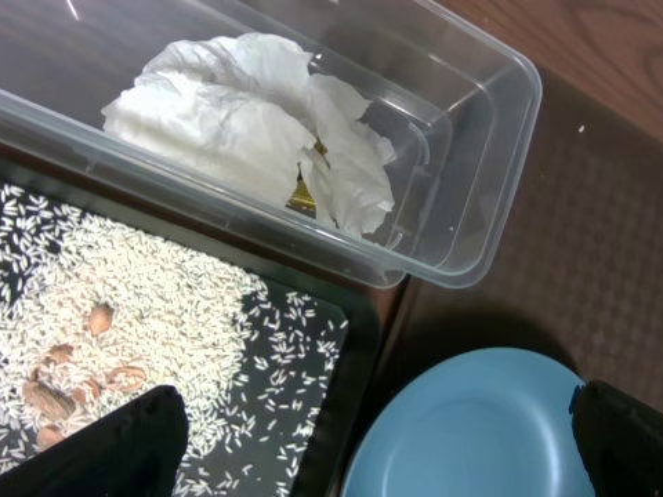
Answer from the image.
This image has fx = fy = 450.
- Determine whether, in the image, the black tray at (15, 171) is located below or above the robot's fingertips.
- In the image, the black tray at (15, 171) is above the robot's fingertips.
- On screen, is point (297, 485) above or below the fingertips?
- Point (297, 485) appears below the fingertips in the picture.
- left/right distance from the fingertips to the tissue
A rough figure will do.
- The lateral shift required before the jaws line up with the tissue is 7cm to the left.
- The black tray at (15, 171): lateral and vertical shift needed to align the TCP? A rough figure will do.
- To aim the arm at the black tray, jog it 20cm to the left and 0cm up.
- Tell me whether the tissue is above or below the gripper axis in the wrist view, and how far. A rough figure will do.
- In the gripper's frame, the tissue sits relative to its pointing line, up or down, at 4cm up.
